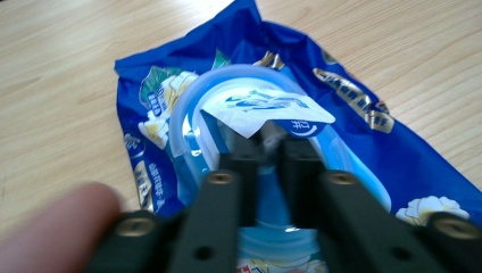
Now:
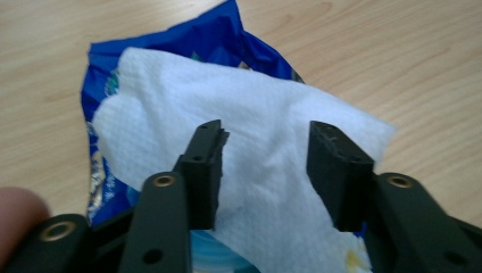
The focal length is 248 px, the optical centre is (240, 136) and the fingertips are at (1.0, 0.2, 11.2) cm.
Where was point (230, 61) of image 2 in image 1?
[254, 53]
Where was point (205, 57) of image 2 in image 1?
[229, 52]
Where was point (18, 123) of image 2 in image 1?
[57, 123]
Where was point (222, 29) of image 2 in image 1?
[242, 22]
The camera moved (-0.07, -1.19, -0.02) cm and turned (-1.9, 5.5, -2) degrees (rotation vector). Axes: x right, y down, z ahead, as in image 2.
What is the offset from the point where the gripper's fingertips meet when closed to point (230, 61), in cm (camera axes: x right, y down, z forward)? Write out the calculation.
Match in image 1: (254, 53)
Lens distortion: small
Without the rotation = (254, 53) rotated by (1.9, -5.5, 2) degrees = (233, 44)
Shift in y = 44 − 61 = -17 px
Pixels from centre = 44 − 136 = -92 px
Depth = (focal length × move down − pixels from centre × move ahead) ÷ shift = (248 × (-1.19) − (-92) × (-0.02)) ÷ (-17) = (-295.12 − 1.84) ÷ (-17) = -296.96 ÷ (-17) = 17.5 cm
Right of the camera = (x − centre x) × depth ÷ focal length = (230 − 240) × 17.5 ÷ 248 = -0.7 cm
Down from the camera = (y − centre y) × depth ÷ focal length = (61 − 136) × 17.5 ÷ 248 = -5.3 cm
Offset = (right, down, depth) − fingertips = (-0.7, -5.3, 17.5) − (1.0, 0.2, 11.2) = (-1.7, -5.5, 6.3) cm
Would closing now pinch that exact spot? no
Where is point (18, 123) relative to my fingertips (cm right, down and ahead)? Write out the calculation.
Match in image 1: (57, 123)
Lens distortion: small
Without the rotation = (57, 123) rotated by (1.9, -5.5, 2) degrees = (17, 106)
Shift in y = 106 − 123 = -17 px
Pixels from centre = 106 − 136 = -30 px
Depth = (focal length × move down − pixels from centre × move ahead) ÷ shift = (248 × (-1.19) − (-30) × (-0.02)) ÷ (-17) = (-295.12 − 0.6) ÷ (-17) = -295.72 ÷ (-17) = 17.4 cm
Right of the camera ≈ -15.8 cm
Down from the camera ≈ -0.9 cm
Offset = (right, down, depth) − fingertips = (-15.8, -0.9, 17.4) − (1.0, 0.2, 11.2) = (-16.8, -1.1, 6.2) cm
Would closing now pinch that exact spot? no
